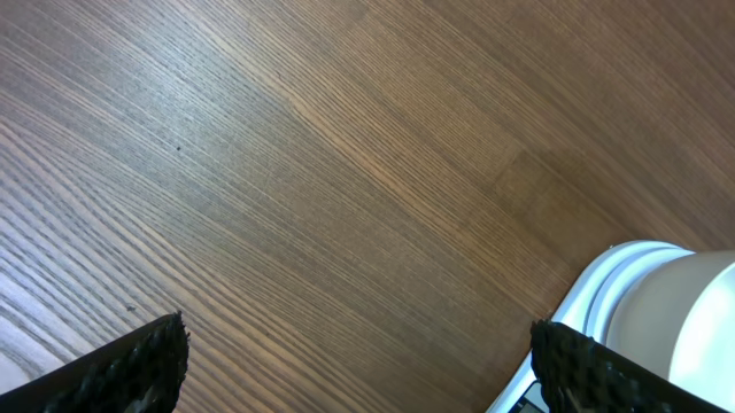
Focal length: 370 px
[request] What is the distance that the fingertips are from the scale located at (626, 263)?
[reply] 27.3 cm
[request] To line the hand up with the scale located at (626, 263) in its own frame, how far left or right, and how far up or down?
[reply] 19.8 cm right, then 9.0 cm down
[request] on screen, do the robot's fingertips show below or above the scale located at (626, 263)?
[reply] below
